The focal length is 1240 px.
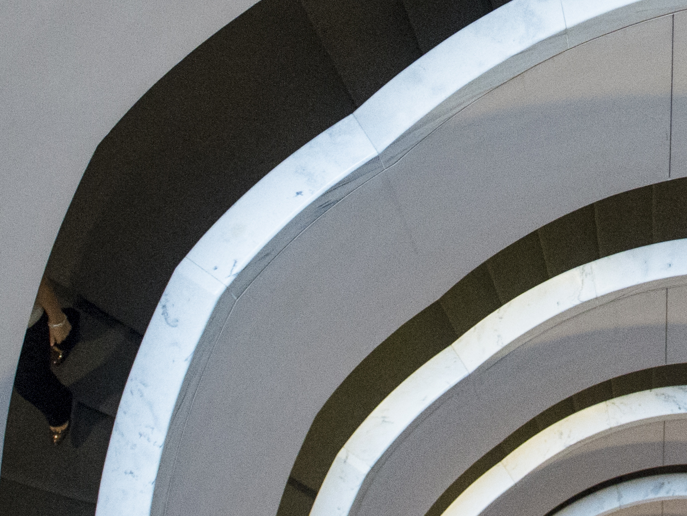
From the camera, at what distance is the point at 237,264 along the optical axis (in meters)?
6.44

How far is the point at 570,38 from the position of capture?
19.7 ft

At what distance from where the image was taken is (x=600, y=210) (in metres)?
9.60

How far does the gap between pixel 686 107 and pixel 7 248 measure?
3699 millimetres

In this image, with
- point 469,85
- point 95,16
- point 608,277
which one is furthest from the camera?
point 608,277

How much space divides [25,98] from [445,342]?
5739 millimetres

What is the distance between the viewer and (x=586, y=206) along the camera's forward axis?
30.2 feet

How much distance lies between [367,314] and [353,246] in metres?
0.89

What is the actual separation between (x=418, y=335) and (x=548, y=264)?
1.19 meters

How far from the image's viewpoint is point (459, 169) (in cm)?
702

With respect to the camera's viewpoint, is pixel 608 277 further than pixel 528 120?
Yes

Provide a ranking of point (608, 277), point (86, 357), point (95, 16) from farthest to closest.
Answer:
point (608, 277), point (86, 357), point (95, 16)

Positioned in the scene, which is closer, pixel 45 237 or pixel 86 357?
pixel 45 237

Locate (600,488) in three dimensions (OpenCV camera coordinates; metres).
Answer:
(3.19, 2.88, 15.45)

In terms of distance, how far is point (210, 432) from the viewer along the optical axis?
281 inches

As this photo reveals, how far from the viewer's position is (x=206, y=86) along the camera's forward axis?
6568mm

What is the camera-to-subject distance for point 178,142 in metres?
6.75

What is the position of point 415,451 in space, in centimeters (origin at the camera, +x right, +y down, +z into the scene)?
(61, 157, 1046)

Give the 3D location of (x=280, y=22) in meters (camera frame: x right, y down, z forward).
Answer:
(-0.32, -1.22, 6.54)

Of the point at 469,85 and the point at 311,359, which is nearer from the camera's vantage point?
the point at 469,85

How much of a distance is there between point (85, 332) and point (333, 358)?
1.53 m

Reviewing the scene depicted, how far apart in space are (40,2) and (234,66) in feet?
6.41

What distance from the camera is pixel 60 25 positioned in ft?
16.0
